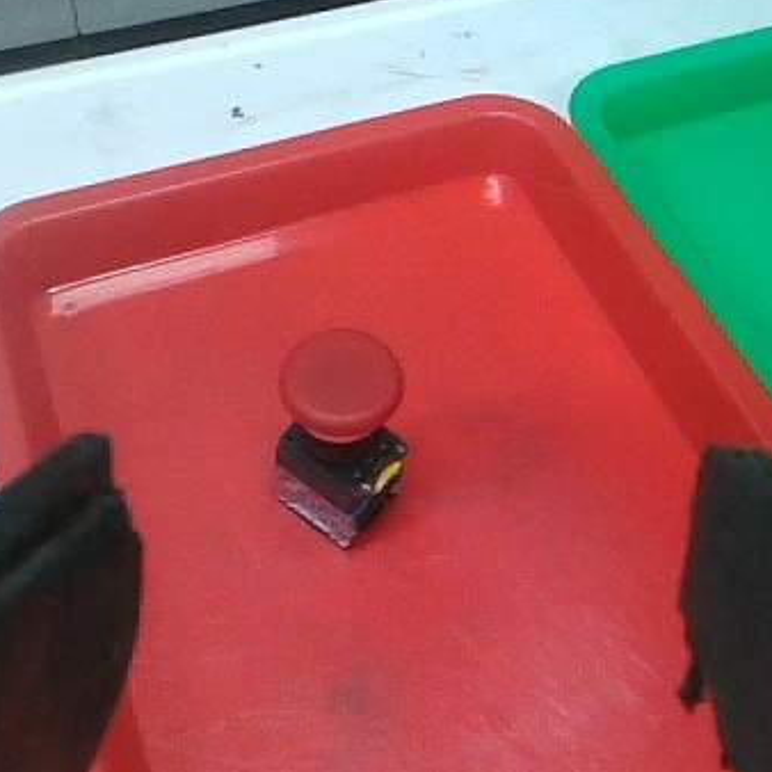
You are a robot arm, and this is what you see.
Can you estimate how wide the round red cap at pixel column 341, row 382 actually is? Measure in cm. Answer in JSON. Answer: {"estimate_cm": 3.6}
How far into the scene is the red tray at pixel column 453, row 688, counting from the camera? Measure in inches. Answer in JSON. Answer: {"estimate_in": 14.0}
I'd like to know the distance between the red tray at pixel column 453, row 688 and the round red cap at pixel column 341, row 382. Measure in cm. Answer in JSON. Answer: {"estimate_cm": 10.6}
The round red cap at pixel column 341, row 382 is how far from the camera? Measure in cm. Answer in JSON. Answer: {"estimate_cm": 33.8}
